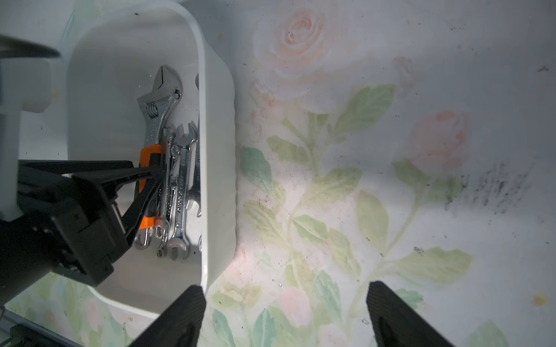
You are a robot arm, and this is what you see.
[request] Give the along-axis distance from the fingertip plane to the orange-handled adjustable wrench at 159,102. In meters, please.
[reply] ~0.187 m
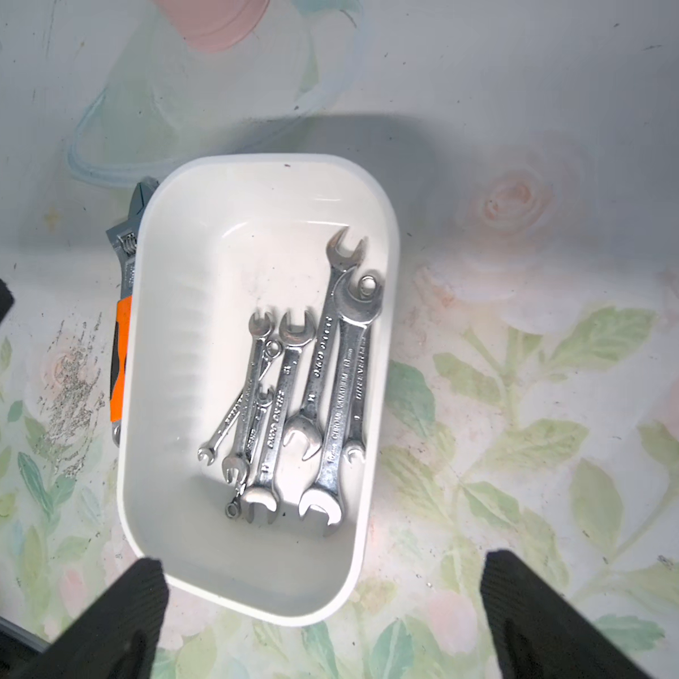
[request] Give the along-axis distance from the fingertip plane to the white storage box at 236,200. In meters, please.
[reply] ~0.221 m
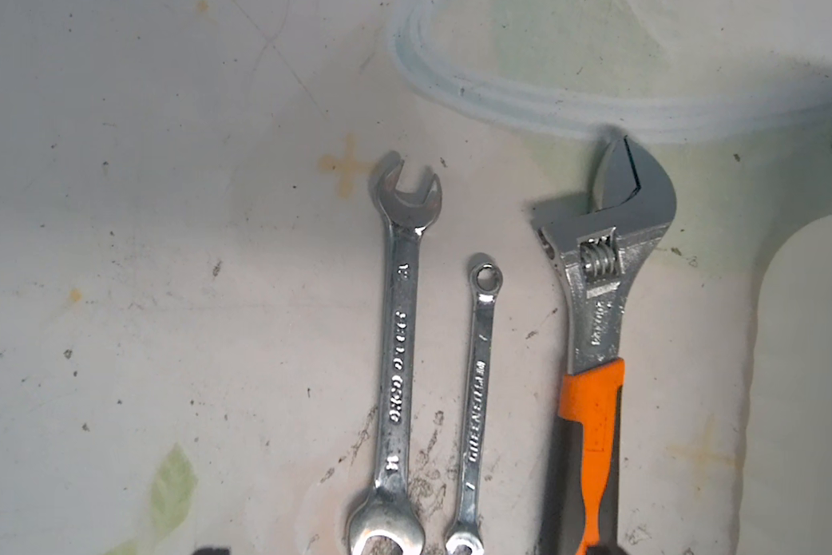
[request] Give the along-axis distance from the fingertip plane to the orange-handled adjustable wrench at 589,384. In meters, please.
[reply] ~0.100 m
